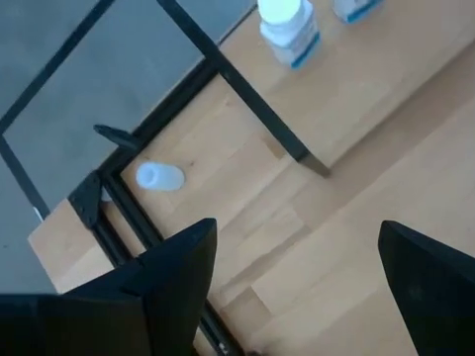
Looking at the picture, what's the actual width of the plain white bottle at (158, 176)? Around 3.4 cm.
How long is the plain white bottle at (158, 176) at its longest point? Around 6.4 cm.
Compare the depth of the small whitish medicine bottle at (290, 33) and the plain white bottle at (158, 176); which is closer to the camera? The small whitish medicine bottle.
